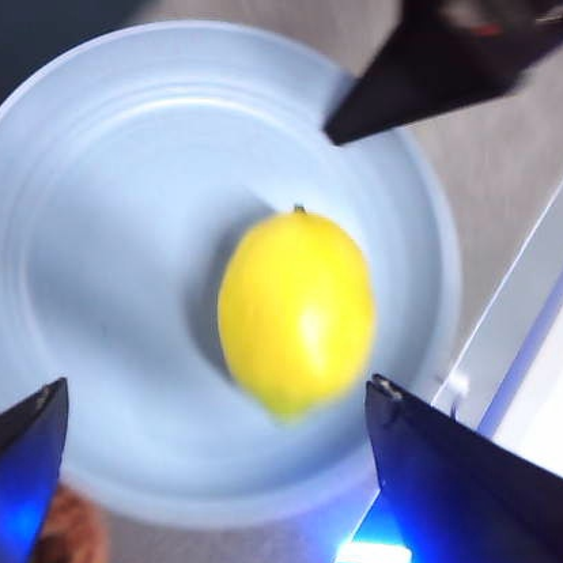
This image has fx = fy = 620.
In the wrist view, how should the gripper be shifted to sit in line with the plate at (x=114, y=182)? Round it. Answer: 0.05 metres left and 0.01 metres up in the end effector's frame.
Determine the axial distance between the fingertips and the plate at (x=114, y=182). Round it. Answer: The plate at (x=114, y=182): 0.17 metres.
